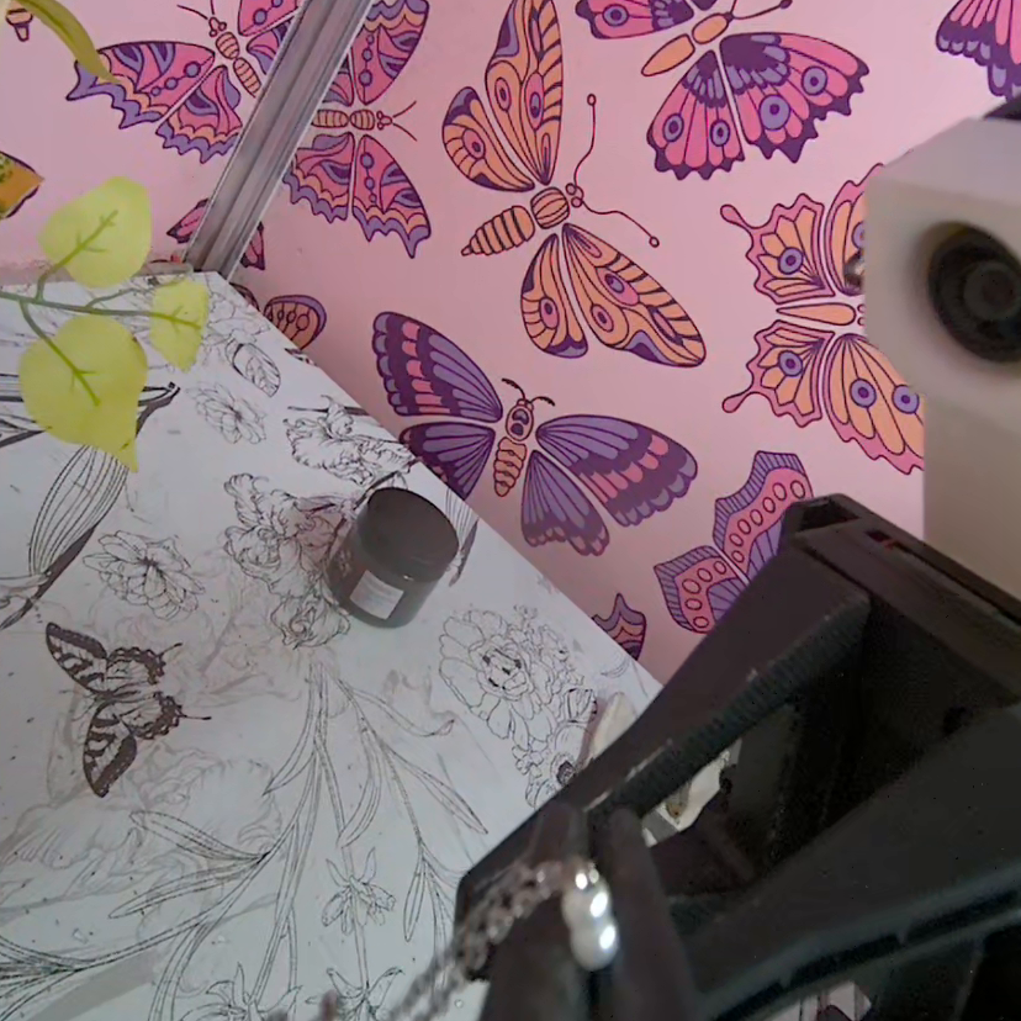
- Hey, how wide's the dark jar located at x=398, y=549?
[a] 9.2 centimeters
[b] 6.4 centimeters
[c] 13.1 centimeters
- b
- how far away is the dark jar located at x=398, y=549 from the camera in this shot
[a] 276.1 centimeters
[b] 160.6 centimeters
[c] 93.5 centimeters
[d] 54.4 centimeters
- d
